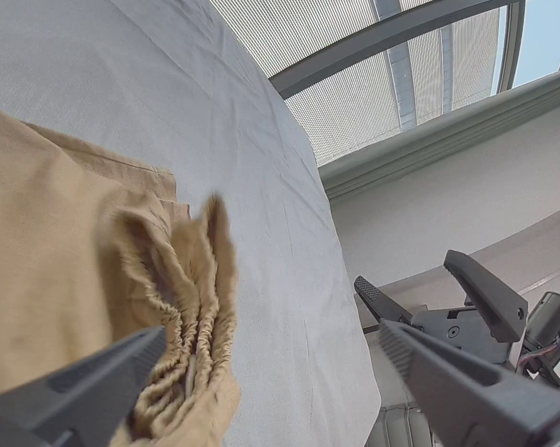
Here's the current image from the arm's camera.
Prompt: Which has the larger distance to the camera, point (332, 67) or point (135, 159)?
Response: Point (332, 67)

Prompt: Out of point (437, 303) and point (252, 77), which one is the farther away?
Response: Point (437, 303)

Prompt: From where the camera is, is point (306, 79) the more distant one compared to point (220, 7)? Write 1 for yes and 0 for no.
Response: 1

Prompt: From the camera, how far is point (126, 81)?
Response: 9.1 in

Prompt: I need the actual distance from point (135, 159) to point (126, 81), not the on-screen one.
Response: 4.3 in

